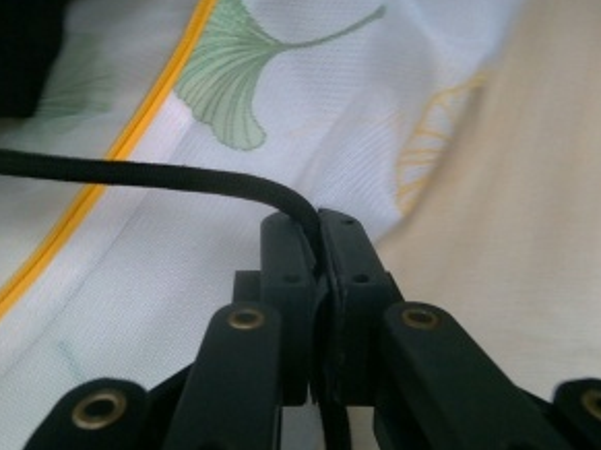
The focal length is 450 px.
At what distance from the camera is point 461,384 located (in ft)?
0.193

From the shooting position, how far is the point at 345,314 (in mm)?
77

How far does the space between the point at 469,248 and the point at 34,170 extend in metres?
0.128

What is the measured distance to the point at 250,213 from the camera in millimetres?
123

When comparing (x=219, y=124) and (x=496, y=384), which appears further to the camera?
(x=219, y=124)

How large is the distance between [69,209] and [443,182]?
0.391 ft

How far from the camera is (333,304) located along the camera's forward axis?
8.0 cm

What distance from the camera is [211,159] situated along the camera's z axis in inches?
5.63

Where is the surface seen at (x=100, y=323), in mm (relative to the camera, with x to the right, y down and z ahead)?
(-50, 25, 109)

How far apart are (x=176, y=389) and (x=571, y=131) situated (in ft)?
0.556

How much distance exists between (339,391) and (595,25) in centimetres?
19.7

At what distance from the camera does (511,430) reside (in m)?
0.052

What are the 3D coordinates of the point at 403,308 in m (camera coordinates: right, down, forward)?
(0.016, 0.013, 0.074)

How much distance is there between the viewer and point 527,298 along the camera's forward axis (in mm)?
147

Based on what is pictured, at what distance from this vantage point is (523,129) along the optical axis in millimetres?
170

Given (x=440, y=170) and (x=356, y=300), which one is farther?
(x=440, y=170)

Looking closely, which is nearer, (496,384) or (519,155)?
(496,384)
